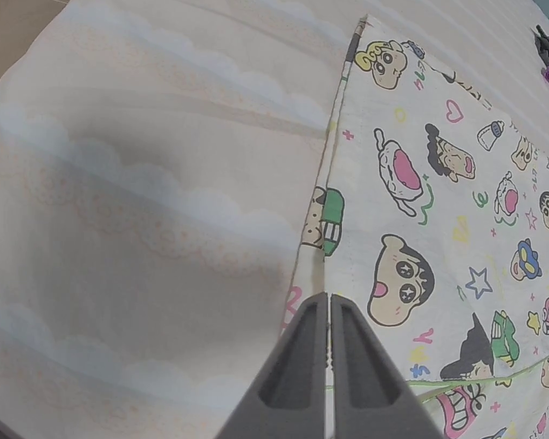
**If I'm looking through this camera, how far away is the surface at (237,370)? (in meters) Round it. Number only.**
0.12

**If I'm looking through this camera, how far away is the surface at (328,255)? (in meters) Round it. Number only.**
0.14

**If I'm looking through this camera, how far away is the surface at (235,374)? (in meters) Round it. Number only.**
0.12

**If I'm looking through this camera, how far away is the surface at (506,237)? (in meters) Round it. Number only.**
0.20

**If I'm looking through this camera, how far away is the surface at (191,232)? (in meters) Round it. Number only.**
0.13

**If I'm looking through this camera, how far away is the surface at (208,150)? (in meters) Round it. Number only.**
0.14

